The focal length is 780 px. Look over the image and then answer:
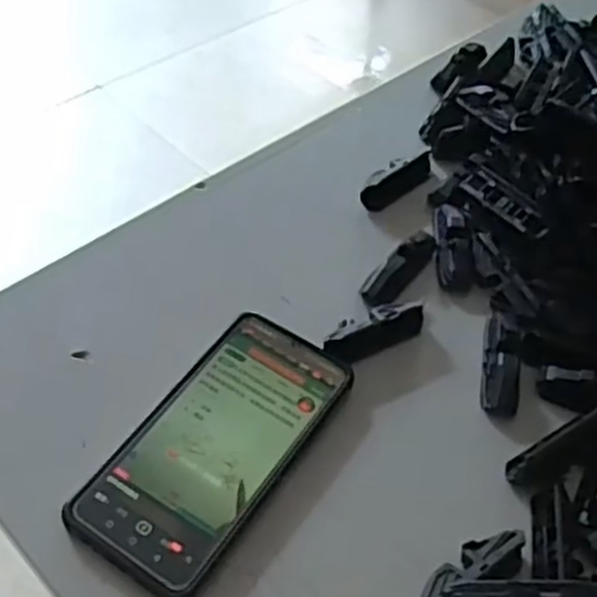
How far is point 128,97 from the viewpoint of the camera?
1.561 m

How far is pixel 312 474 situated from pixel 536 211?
23.7 cm

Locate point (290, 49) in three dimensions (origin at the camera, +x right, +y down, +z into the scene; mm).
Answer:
(-21, -560, 1801)

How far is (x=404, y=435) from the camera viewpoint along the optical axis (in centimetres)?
45.0

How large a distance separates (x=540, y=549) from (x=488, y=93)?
1.146 feet

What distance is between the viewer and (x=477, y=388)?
474mm

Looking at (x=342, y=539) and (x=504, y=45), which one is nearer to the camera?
(x=342, y=539)

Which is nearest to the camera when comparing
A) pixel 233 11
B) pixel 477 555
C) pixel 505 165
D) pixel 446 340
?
pixel 477 555

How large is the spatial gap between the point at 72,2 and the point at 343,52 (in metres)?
0.611

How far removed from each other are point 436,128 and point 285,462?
32.4 centimetres

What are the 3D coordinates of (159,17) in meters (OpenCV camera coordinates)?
(-0.317, -0.634, 1.792)

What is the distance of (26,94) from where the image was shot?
58.97 inches

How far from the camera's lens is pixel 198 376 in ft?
1.447

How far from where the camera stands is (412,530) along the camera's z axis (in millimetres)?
413

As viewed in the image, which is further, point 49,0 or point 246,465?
point 49,0

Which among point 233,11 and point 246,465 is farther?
point 233,11

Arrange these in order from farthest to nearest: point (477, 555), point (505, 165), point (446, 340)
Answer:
point (505, 165) → point (446, 340) → point (477, 555)

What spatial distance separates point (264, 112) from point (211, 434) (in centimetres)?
125.8

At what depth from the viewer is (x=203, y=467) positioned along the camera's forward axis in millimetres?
404

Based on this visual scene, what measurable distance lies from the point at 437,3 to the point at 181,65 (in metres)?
0.715

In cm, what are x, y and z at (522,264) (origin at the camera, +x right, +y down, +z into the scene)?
(14.5, -2.2, 52.1)

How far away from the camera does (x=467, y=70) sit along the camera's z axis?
2.182ft

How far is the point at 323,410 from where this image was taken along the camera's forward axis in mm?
439
